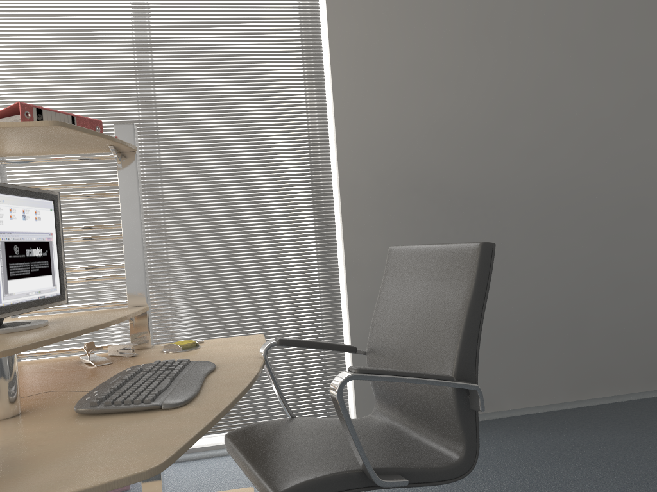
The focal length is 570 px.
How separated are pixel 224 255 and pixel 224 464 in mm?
1068

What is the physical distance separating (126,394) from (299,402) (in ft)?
6.29

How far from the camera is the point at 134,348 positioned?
209cm

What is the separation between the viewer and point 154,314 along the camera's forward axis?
2996 mm

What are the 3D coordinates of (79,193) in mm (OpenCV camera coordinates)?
(-1285, -273, 2932)

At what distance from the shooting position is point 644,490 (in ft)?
7.39

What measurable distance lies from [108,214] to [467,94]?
6.81 ft

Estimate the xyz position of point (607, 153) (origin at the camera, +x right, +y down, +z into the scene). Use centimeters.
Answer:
(166, -55, 340)

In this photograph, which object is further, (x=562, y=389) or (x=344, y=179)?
(x=562, y=389)

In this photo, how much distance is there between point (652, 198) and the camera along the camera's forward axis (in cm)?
345

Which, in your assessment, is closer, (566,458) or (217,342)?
(217,342)

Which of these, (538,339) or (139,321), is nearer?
(139,321)

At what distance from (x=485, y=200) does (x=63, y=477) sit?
277 cm

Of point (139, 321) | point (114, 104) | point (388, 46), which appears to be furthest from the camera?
point (388, 46)

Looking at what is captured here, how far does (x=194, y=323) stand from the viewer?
303 centimetres

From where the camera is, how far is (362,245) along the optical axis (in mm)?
3127

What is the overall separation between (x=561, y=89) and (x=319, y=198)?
1.58 metres

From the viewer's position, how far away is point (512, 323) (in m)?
3.28

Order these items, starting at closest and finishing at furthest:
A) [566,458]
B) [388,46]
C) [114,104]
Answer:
[566,458] < [114,104] < [388,46]

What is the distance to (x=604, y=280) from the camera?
133 inches

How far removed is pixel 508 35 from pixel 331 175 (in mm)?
1319

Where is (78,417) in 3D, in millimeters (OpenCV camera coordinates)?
(-548, 377, 1249)

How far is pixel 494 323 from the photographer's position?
3.26m
